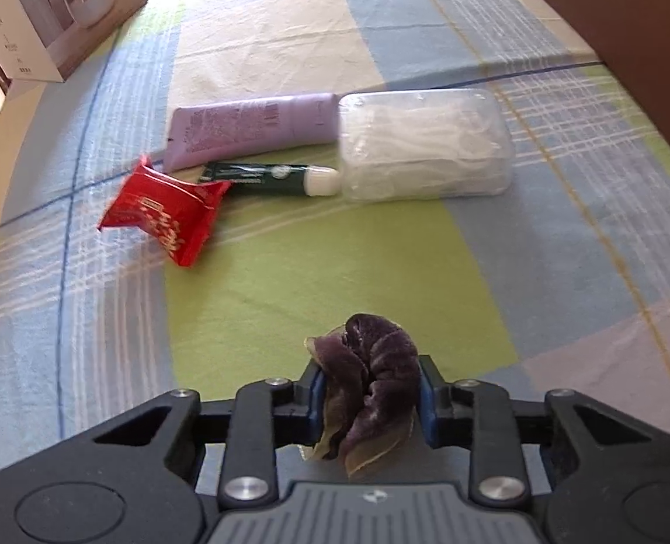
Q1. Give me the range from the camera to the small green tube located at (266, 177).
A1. 22.1 cm.

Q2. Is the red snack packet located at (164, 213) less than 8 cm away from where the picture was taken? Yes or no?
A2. No.

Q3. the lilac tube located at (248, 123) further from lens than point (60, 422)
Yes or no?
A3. Yes.

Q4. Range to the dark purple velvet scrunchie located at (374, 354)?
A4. 13.7 cm.

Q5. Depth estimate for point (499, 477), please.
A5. 6.3 cm.

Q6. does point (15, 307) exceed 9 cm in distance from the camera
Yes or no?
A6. Yes.

